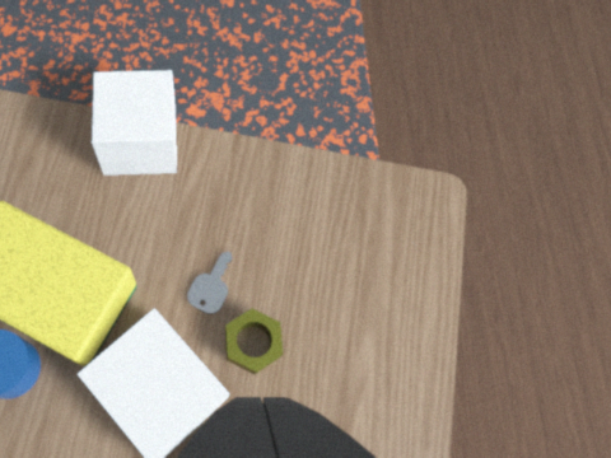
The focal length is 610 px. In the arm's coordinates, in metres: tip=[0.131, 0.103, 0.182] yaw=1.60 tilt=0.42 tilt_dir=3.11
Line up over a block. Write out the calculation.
Block: at (153, 386)
Spot straight below the gripper: (229, 427)
Gap right in the picture ≈ -0.042 m
Gap up in the picture ≈ 0.020 m
Picture right, in the arm's axes = (cos(yaw), sin(yaw)) = (cos(1.60), sin(1.60)) = (-0.029, 1.000)
Picture up, in the arm's axes = (-sin(yaw), cos(yaw)) = (-1.000, -0.029)
Move = gap right × picture right + gap up × picture up = -0.042 × (-0.029, 1.000) + 0.020 × (-1.000, -0.029) = (-0.019, -0.043) m
New position = tip + move = (0.131, 0.103) + (-0.019, -0.043) = (0.112, 0.060) m
Distance to move = √((-0.019)² + (-0.043)²) = 0.047 m
Lined up already (within 0.02 m)? 0.047 ≥ 0.02, so no
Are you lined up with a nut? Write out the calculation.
Nut: at (261, 323)
Spot straight below the gripper: (229, 427)
Gap right in the picture ≈ 0.018 m
Gap up in the picture ≈ 0.059 m
Picture right, in the arm's axes = (cos(yaw), sin(yaw)) = (cos(1.60), sin(1.60)) = (-0.029, 1.000)
Picture up, in the arm's axes = (-sin(yaw), cos(yaw)) = (-1.000, -0.029)
Move = gap right × picture right + gap up × picture up = 0.018 × (-0.029, 1.000) + 0.059 × (-1.000, -0.029) = (-0.060, 0.016) m
New position = tip + move = (0.131, 0.103) + (-0.060, 0.016) = (0.071, 0.119) m
Distance to move = √((-0.060)² + 0.016²) = 0.062 m
Lined up (within 0.02 m)? 0.062 ≥ 0.02, so no
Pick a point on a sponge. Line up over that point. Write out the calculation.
Sponge: at (42, 283)
Spot straight below the gripper: (229, 427)
Gap right in the picture ≈ -0.106 m
Gap up in the picture ≈ 0.074 m
Picture right, in the arm's axes = (cos(yaw), sin(yaw)) = (cos(1.60), sin(1.60)) = (-0.029, 1.000)
Picture up, in the arm's axes = (-sin(yaw), cos(yaw)) = (-1.000, -0.029)
Move = gap right × picture right + gap up × picture up = -0.106 × (-0.029, 1.000) + 0.074 × (-1.000, -0.029) = (-0.071, -0.108) m
New position = tip + move = (0.131, 0.103) + (-0.071, -0.108) = (0.060, -0.005) m
Distance to move = √((-0.071)² + (-0.108)²) = 0.129 m
Lined up already (within 0.02 m)? 0.129 ≥ 0.02, so no
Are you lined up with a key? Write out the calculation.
Key: at (210, 288)
Spot straight below the gripper: (229, 427)
Gap right in the picture ≈ -0.013 m
Gap up in the picture ≈ 0.081 m
Picture right, in the arm's axes = (cos(yaw), sin(yaw)) = (cos(1.60), sin(1.60)) = (-0.029, 1.000)
Picture up, in the arm's axes = (-sin(yaw), cos(yaw)) = (-1.000, -0.029)
Move = gap right × picture right + gap up × picture up = -0.013 × (-0.029, 1.000) + 0.081 × (-1.000, -0.029) = (-0.081, -0.015) m
New position = tip + move = (0.131, 0.103) + (-0.081, -0.015) = (0.050, 0.088) m
Distance to move = √((-0.081)² + (-0.015)²) = 0.082 m
Lined up (within 0.02 m)? 0.082 ≥ 0.02, so no
